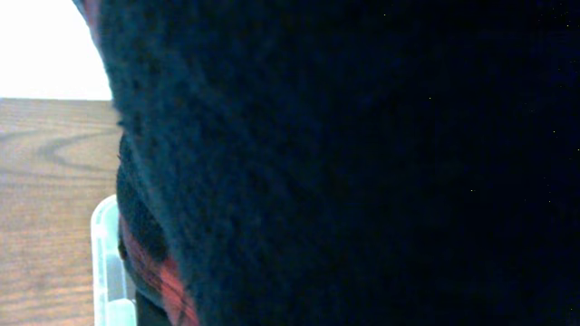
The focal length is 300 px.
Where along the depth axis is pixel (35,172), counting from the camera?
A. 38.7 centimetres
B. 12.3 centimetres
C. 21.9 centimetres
A.
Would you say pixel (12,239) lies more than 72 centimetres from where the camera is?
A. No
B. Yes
A.
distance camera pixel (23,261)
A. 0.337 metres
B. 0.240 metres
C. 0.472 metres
A.
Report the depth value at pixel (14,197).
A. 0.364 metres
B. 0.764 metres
A.
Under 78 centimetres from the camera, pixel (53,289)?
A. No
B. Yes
B.
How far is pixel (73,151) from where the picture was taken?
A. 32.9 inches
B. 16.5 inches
B.
